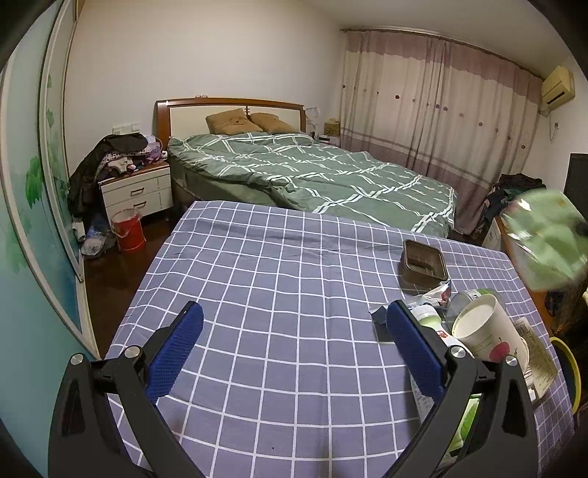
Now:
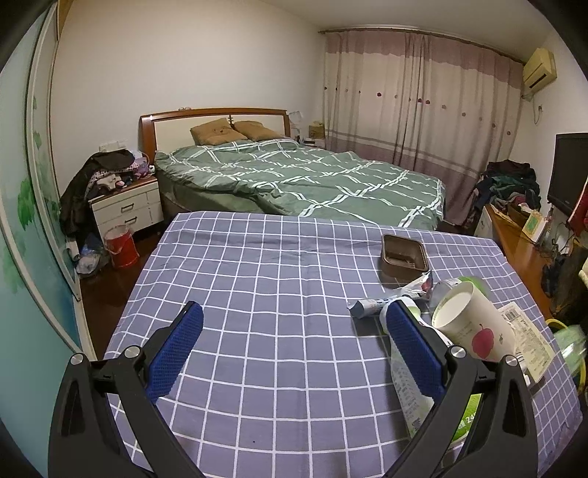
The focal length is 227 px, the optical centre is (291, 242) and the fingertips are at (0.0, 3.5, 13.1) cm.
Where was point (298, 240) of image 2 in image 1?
[320, 239]
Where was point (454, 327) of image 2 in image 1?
[475, 339]
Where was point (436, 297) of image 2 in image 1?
[453, 307]
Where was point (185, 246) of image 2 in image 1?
[201, 235]
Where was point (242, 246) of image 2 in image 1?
[262, 240]
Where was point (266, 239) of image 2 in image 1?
[287, 235]
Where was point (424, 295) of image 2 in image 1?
[443, 304]
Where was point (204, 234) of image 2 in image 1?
[223, 225]
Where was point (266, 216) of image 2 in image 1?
[288, 211]
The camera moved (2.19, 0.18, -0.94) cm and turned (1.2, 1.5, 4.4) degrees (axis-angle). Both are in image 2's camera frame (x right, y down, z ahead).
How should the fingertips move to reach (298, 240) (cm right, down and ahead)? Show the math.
In image 1: (320, 239)
Lens distortion: small
Without the rotation = (320, 239) rotated by (-1.2, -1.5, -4.4) degrees = (314, 242)
Parallax in x = 314 - 298 = 16 px
Pixels from centre = 314 - 291 = 23 px
Depth = (focal length · move right - pixels from centre · move ahead) / parallax = (227 · 2.19 - 23 · (-0.94)) / 16 = (497.13 - (-21.62)) / 16 = 518.75 / 16 = 32.4 cm
Right of the camera = (x - centre x) · depth / focal length = (298 - 291) · 32.4 / 227 = 1.0 cm
Down from the camera = (y - centre y) · depth / focal length = (240 - 242) · 32.4 / 227 = -0.3 cm
Offset = (right, down, depth) - fingertips = (1.0, -0.3, 32.4) - (0.0, 3.5, 13.1) = (1.0, -3.8, 19.3) cm
Would closing now pinch that exact spot? no
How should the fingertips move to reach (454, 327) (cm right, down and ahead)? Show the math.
In image 1: (475, 339)
Lens distortion: too large to triangulate
Depth ≈ 13.6 cm
Right of the camera ≈ 12.9 cm
Down from the camera ≈ 6.7 cm
Offset = (right, down, depth) - fingertips = (12.9, 6.7, 13.6) - (0.0, 3.5, 13.1) = (12.9, 3.2, 0.5) cm
Would closing now pinch that exact spot? no
